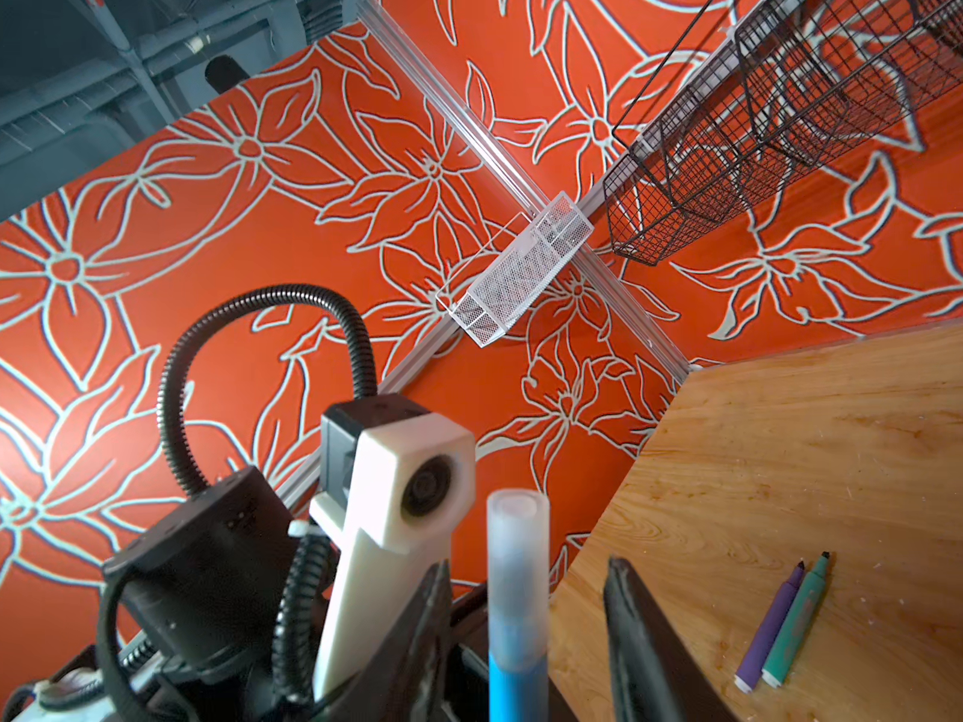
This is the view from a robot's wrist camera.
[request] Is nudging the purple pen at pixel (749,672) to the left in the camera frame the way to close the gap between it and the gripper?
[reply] yes
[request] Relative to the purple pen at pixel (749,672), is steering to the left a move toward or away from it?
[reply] away from
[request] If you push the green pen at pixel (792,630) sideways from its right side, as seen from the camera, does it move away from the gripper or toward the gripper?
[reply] toward the gripper
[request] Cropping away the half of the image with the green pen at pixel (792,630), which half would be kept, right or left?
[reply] left
